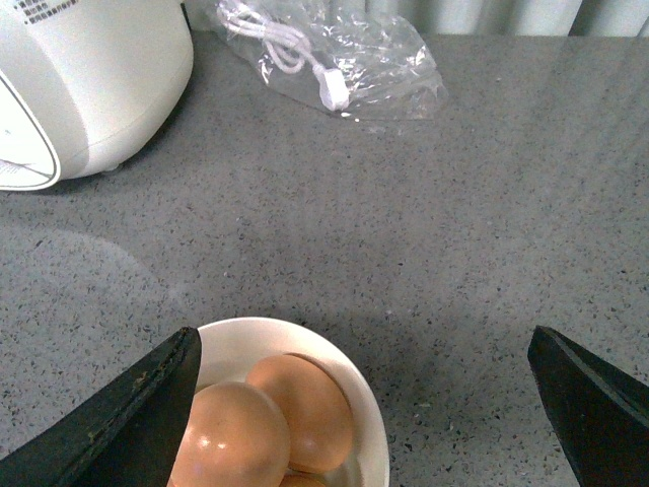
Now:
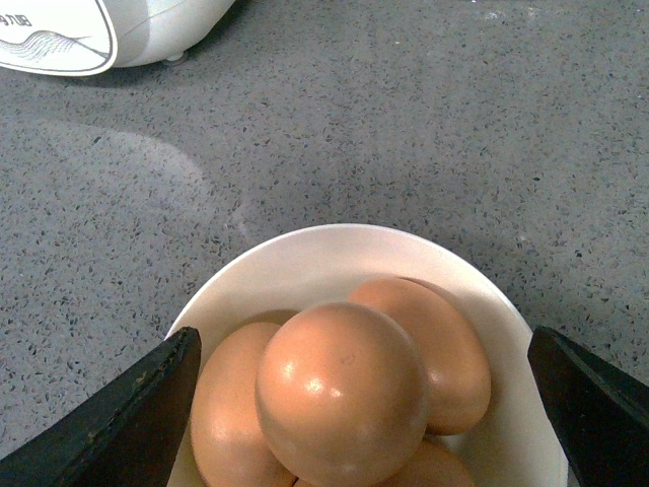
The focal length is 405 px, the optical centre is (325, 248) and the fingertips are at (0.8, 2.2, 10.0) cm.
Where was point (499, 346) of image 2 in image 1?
[360, 407]
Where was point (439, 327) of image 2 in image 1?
[313, 393]
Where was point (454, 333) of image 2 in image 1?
[326, 396]
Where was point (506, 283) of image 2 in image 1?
[377, 348]
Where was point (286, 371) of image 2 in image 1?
[189, 430]
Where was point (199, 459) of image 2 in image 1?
out of view
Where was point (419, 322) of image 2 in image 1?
[298, 390]
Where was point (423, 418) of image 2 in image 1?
[281, 464]
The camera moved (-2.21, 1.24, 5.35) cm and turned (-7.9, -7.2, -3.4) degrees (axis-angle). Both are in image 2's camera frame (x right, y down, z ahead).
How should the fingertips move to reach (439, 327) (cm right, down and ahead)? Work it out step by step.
Match in image 1: (313, 393)
Lens distortion: small
With the camera's turn undone = (313, 393) rotated by (7.9, 7.2, 3.4) degrees = (357, 333)
Shift in x = 357 - 439 = -82 px
Pixels from centre = 357 - 325 = 32 px
Depth = (focal length * move right - pixels from centre * move ahead) / shift = (405 * (-2.21) - 32 * 5.35) / (-82) = (-895.05 - 171.2) / (-82) = -1066.25 / (-82) = 13.0 cm
Right of the camera = (x - centre x) * depth / focal length = (439 - 325) * 13.0 / 405 = 3.7 cm
Down from the camera = (y - centre y) * depth / focal length = (327 - 248) * 13.0 / 405 = 2.5 cm
From the fingertips = (right, down, depth) - fingertips = (3.7, 2.5, 13.0) - (0.8, 2.2, 10.0) = (2.9, 0.3, 3.0) cm
Would closing now pinch that exact spot? no
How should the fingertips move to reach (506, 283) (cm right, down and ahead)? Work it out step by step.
Match in image 1: (377, 348)
Lens distortion: small
With the camera's turn undone = (377, 348) rotated by (7.9, 7.2, 3.4) degrees = (424, 296)
Shift in x = 424 - 506 = -82 px
Pixels from centre = 424 - 325 = 99 px
Depth = (focal length * move right - pixels from centre * move ahead) / shift = (405 * (-2.21) - 99 * 5.35) / (-82) = (-895.05 - 529.65) / (-82) = -1424.7 / (-82) = 17.4 cm
Right of the camera = (x - centre x) * depth / focal length = (506 - 325) * 17.4 / 405 = 7.8 cm
Down from the camera = (y - centre y) * depth / focal length = (283 - 248) * 17.4 / 405 = 1.5 cm
From the fingertips = (right, down, depth) - fingertips = (7.8, 1.5, 17.4) - (0.8, 2.2, 10.0) = (7.0, -0.7, 7.4) cm
Would closing now pinch that exact spot? no
